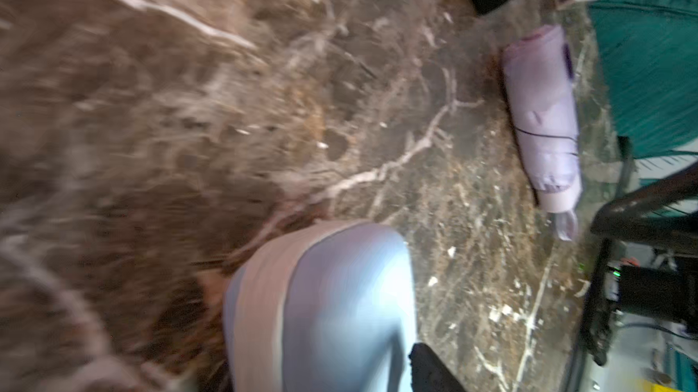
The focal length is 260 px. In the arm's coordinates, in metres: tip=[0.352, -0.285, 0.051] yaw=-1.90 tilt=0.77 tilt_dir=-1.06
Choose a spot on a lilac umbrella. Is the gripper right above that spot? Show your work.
Lilac umbrella: pixel (540, 117)
Spot straight below the gripper: (328, 355)
Gap right in the picture: about 0.224 m
Gap up in the picture: about 0.132 m
Picture right, in the arm's axes = (cos(yaw), sin(yaw)) = (cos(-1.90), sin(-1.90)) = (-0.323, -0.946)
Picture up, in the arm's axes = (-sin(yaw), cos(yaw)) = (0.946, -0.323)
Move = gap right * picture right + gap up * picture up = 0.224 * (-0.323, -0.946) + 0.132 * (0.946, -0.323) = (0.053, -0.255) m
New position = tip + move = (0.352, -0.285) + (0.053, -0.255) = (0.405, -0.540) m
Distance to move = sqrt(0.053^2 + (-0.255)^2) = 0.260 m
Lined up (within 0.02 m)? 0.260 >= 0.02, so no
